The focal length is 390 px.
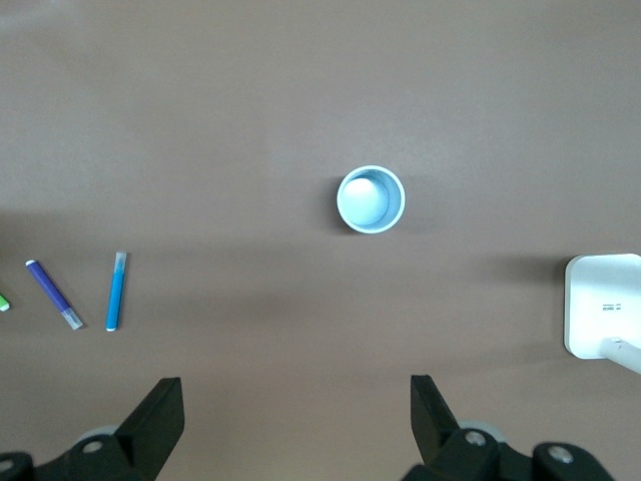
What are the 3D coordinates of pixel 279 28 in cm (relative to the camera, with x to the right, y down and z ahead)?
(-6.4, -32.0, 57.8)

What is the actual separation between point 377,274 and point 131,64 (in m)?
0.498

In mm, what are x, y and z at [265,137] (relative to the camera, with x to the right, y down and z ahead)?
(-88, -161, 598)

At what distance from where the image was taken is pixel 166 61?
0.584 m

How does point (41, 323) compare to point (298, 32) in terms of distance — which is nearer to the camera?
point (298, 32)

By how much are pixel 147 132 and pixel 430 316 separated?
1.750ft

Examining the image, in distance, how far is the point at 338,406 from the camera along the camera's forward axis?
2.136 ft

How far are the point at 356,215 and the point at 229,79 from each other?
0.283 metres

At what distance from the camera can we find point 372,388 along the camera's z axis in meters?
0.646

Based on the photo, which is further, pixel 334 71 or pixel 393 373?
pixel 393 373

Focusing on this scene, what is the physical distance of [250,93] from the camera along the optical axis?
590 mm

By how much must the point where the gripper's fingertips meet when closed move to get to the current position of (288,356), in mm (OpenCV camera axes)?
(-45, 129, 477)

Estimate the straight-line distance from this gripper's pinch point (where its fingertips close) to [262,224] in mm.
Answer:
466

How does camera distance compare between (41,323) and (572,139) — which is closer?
(572,139)

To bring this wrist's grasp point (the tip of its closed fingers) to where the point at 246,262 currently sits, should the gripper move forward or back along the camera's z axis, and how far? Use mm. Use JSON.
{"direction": "forward", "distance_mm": 458}

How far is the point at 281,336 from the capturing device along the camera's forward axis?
25.05 inches

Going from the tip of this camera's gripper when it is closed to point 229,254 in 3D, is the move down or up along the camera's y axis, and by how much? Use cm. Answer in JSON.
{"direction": "up", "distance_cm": 4.1}

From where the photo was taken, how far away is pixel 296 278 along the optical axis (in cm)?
62.4

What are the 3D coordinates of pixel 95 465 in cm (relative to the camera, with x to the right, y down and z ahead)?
(-5.7, 5.6, 9.6)

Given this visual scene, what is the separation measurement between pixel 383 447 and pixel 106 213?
60.0cm

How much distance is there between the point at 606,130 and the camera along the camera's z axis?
59.2 cm

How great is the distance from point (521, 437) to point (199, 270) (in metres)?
0.611

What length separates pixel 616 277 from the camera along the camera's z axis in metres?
0.606

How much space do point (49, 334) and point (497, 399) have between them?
2.483 feet

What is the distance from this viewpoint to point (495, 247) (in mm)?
616
